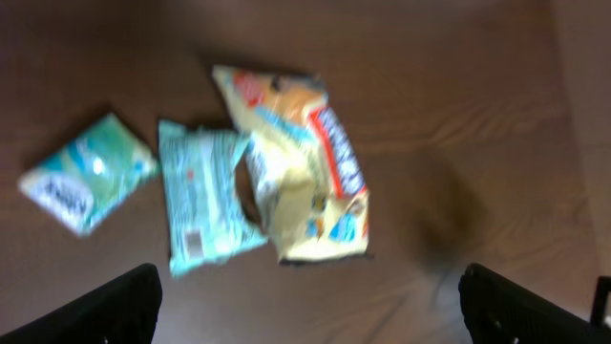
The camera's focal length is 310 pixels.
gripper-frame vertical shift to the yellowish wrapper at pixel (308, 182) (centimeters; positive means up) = -6.4
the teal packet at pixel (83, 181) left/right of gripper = left
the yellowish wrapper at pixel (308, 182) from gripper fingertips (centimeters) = 19.7
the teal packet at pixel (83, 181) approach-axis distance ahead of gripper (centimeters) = 12.3
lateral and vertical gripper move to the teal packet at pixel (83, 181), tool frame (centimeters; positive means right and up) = [-16.0, -3.0]
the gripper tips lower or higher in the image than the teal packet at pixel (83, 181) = lower
